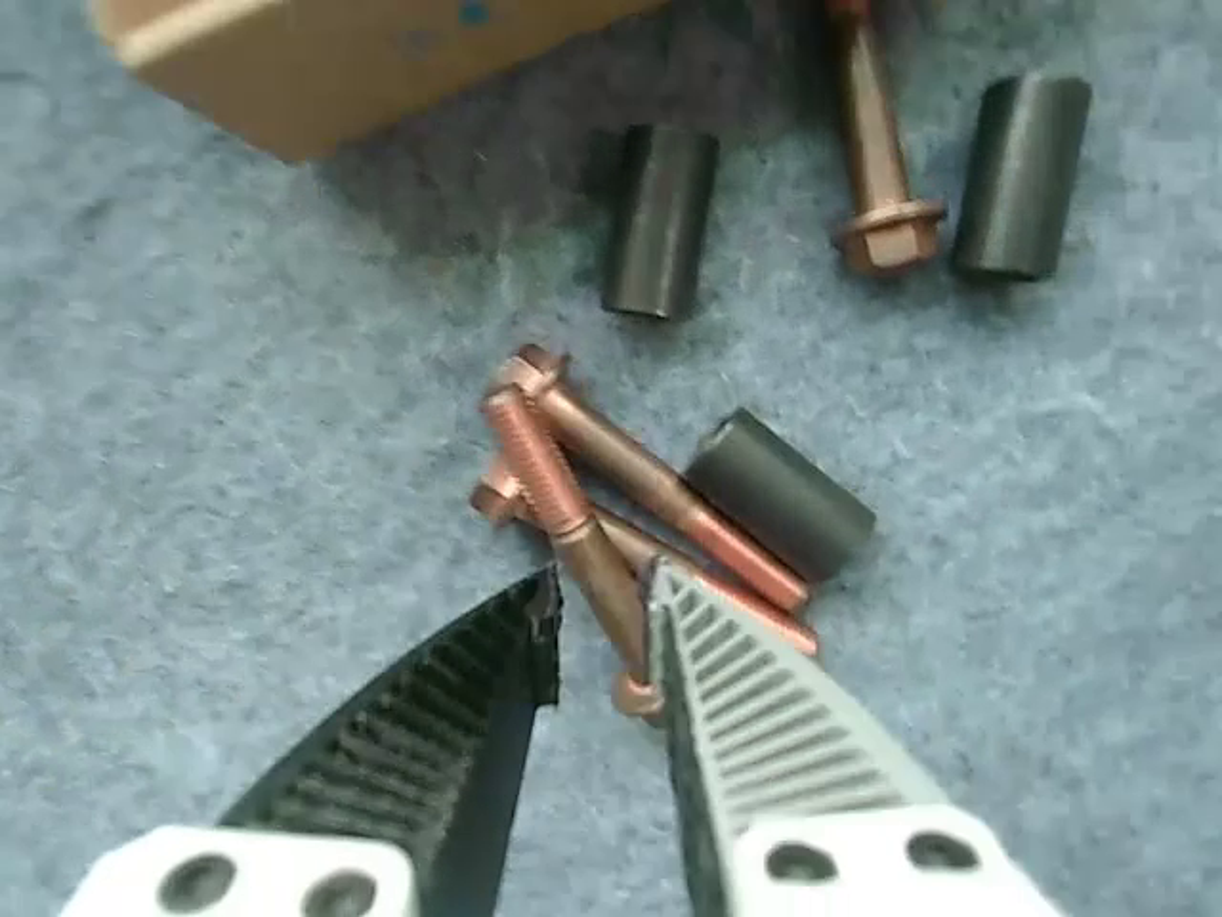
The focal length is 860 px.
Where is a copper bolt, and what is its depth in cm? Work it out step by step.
Location: (646, 478)
Edge pixels: (516, 355), (787, 610)
Span in the image = sqrt((787 - 516)**2 + (610 - 355)**2) = 372 px
Real span ~ 7.2 cm
Depth = focal length * real span / span in the image = 860 * 7.2 / 372 = 16.6 cm
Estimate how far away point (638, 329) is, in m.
0.173
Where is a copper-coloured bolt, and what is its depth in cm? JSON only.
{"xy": [558, 501], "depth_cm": 15.4}
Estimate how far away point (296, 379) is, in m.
0.182
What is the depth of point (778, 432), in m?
0.172
